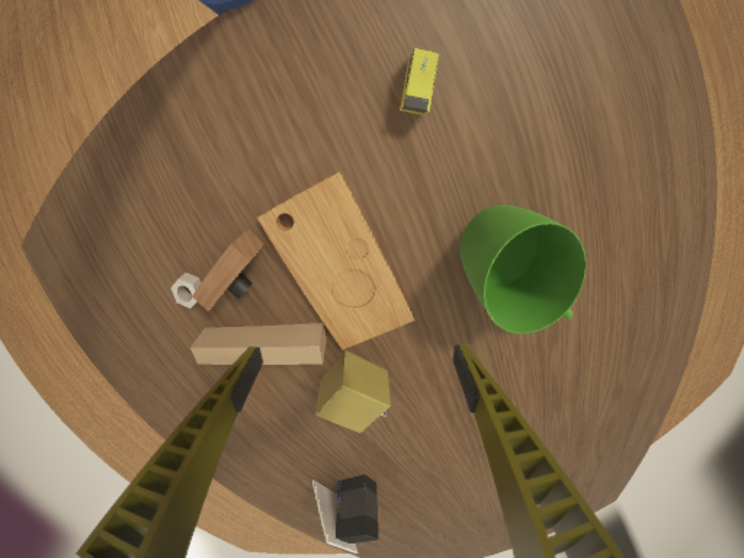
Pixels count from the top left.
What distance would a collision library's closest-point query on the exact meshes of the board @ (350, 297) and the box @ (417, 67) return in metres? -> 0.08
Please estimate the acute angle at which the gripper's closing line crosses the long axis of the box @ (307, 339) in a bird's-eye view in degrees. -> 3
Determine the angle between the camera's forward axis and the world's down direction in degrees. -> 25
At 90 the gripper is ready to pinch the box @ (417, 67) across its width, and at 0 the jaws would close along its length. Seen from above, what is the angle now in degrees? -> 80
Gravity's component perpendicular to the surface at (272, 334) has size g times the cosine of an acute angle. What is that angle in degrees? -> 90
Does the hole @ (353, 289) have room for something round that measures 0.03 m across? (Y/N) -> Y
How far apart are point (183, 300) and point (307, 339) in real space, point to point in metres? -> 0.15
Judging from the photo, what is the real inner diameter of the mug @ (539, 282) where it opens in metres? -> 0.10
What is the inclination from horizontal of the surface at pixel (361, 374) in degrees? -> 90
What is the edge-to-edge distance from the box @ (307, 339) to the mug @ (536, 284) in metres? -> 0.15
